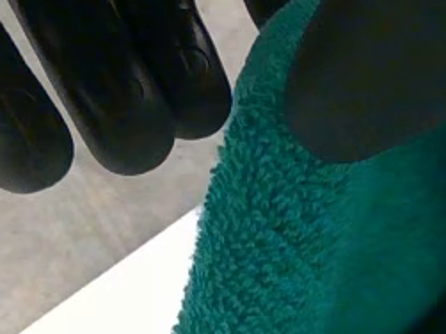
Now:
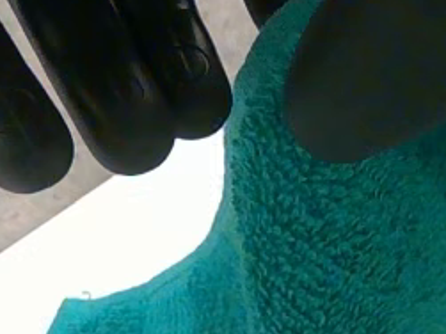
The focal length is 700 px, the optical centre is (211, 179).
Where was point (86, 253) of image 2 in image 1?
out of view
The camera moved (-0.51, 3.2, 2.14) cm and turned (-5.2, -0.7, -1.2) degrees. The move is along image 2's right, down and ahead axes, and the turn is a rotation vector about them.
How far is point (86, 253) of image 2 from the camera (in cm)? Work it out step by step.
In image 1: out of view, so can't triangulate
Depth ≈ 59.0 cm
